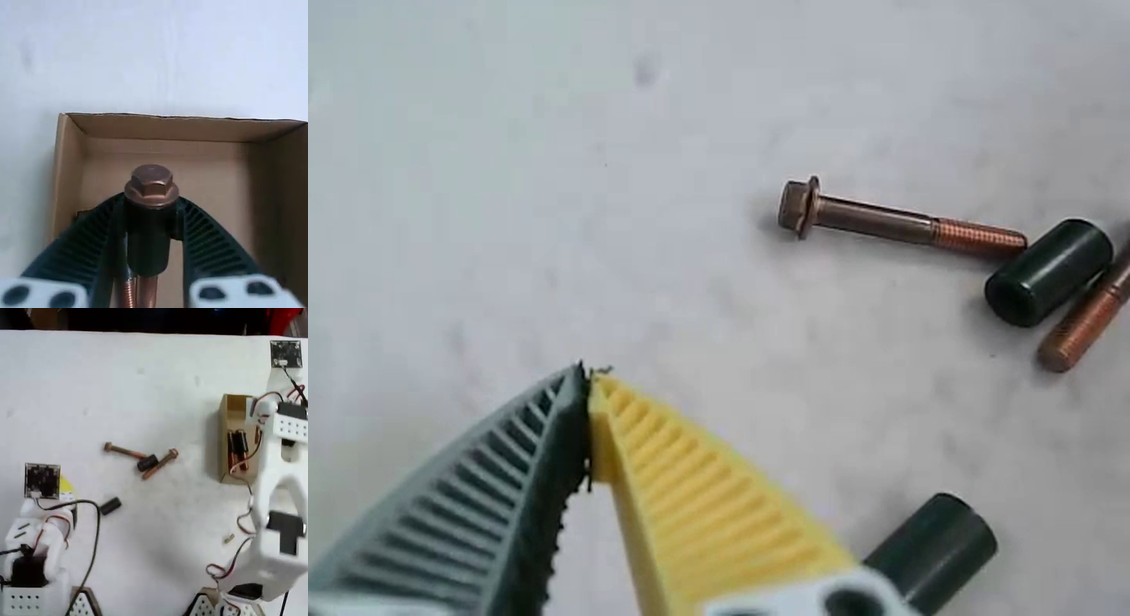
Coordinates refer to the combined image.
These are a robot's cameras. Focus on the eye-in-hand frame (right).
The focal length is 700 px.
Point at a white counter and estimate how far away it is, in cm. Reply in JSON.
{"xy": [445, 101], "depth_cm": 26.8}
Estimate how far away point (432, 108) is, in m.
0.266
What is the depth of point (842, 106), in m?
0.247
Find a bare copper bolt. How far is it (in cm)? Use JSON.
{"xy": [897, 221], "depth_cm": 21.3}
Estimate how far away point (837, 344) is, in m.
0.198
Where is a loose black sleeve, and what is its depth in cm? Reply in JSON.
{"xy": [936, 546], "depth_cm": 16.2}
